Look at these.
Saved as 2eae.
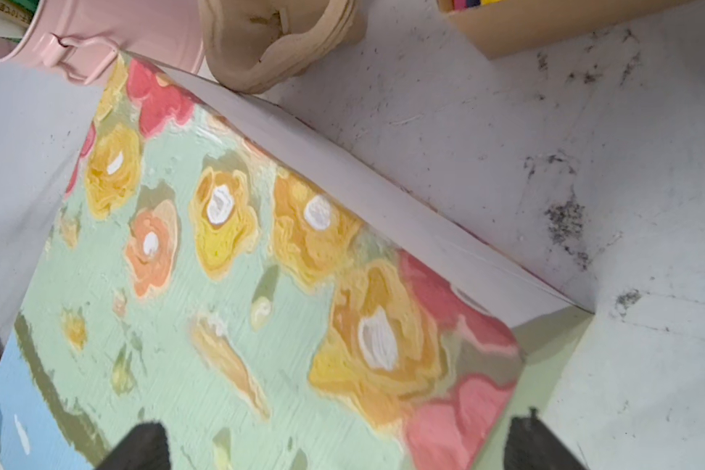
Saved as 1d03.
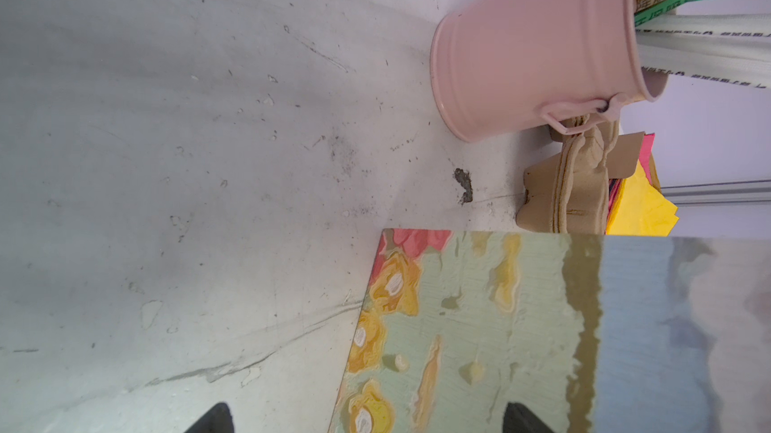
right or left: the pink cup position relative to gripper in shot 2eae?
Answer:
Left.
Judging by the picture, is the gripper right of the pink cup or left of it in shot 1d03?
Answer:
Left.
